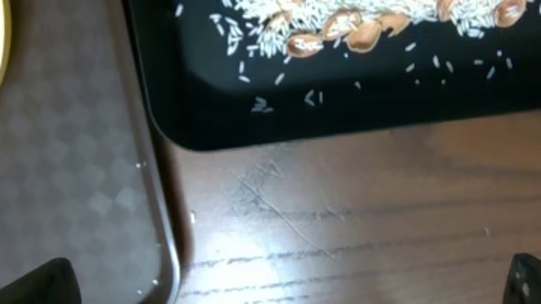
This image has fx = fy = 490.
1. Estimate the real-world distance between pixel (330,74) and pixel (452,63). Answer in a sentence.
The distance of pixel (330,74) from pixel (452,63) is about 6.5 cm.
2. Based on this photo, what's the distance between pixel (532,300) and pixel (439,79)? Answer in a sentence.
Pixel (532,300) and pixel (439,79) are 18.9 cm apart.
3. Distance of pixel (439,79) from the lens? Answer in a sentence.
Relative to the camera, pixel (439,79) sits at a depth of 25.8 cm.
